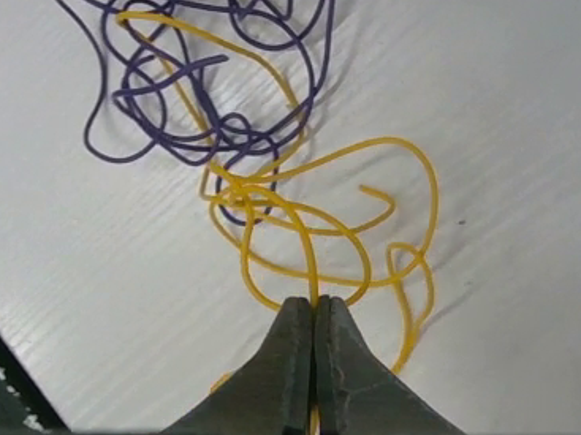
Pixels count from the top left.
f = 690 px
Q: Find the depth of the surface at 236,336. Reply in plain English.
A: From the lens, the surface at 236,336 is about 0.252 meters away.
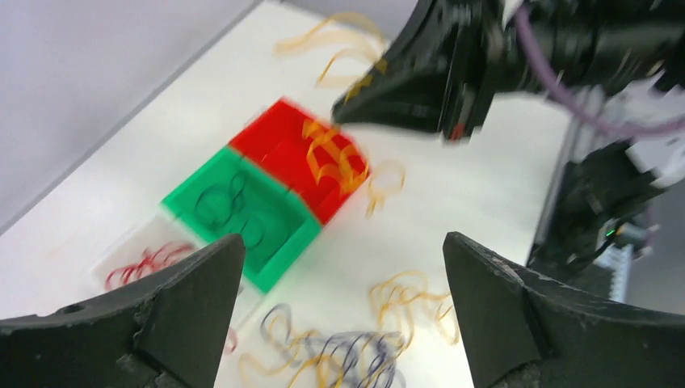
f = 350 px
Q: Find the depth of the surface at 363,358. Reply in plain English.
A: From the lens, the surface at 363,358 is about 0.444 meters away.
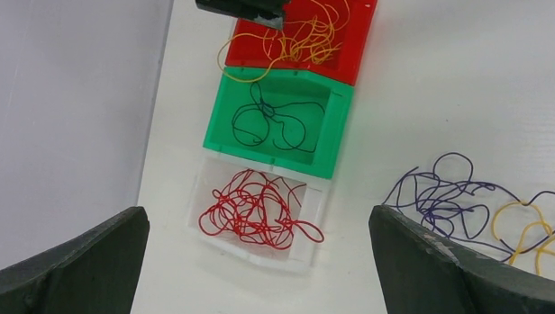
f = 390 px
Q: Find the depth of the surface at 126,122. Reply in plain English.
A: From the lens, the surface at 126,122 is about 0.729 meters away.
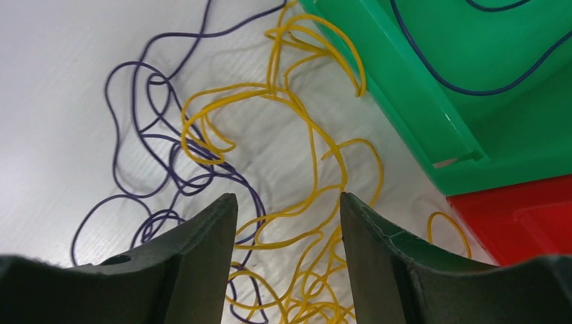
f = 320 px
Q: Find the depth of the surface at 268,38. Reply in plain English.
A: From the lens, the surface at 268,38 is about 0.174 meters away.
